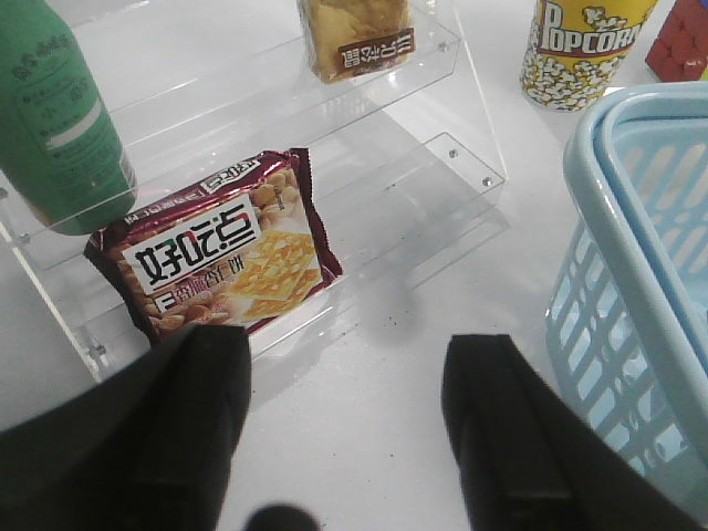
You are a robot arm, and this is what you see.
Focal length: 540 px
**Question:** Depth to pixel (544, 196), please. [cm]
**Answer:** 50.4

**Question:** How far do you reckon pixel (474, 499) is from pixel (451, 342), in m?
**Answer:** 0.029

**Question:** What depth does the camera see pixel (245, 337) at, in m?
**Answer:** 0.111

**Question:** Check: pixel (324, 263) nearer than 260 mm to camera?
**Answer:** nope

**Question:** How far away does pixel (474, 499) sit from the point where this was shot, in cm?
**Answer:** 9.0

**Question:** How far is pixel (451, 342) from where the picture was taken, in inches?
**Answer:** 4.3

